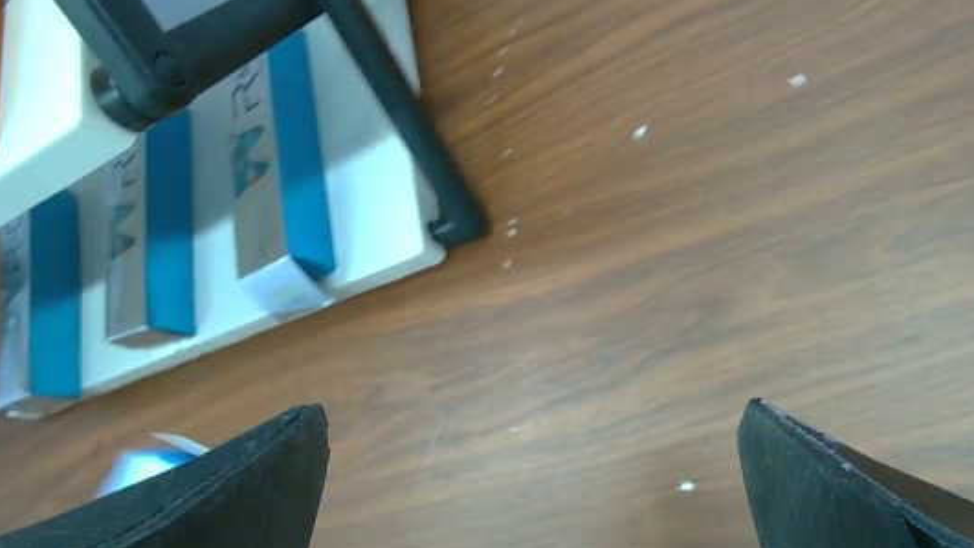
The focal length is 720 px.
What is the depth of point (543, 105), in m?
0.434
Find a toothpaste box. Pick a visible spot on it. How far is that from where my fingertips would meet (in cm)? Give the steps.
Where the fingertips would meet: pixel (530, 420), depth: about 14.9 cm
Toothpaste box: pixel (276, 156), depth: about 44.3 cm
Ahead = object depth - fingertip depth = 44.3 - 14.9 = 29.4 cm
Right of the fingertips: about -15.9 cm
Down from the fingertips: about -12.7 cm
Straight-line distance = sqrt(ahead^2 + right^2 + down^2) = sqrt(29.4^2 + (-15.9)^2 + (-12.7)^2) = 35.8 cm
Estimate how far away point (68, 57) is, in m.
0.258
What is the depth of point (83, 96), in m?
0.251
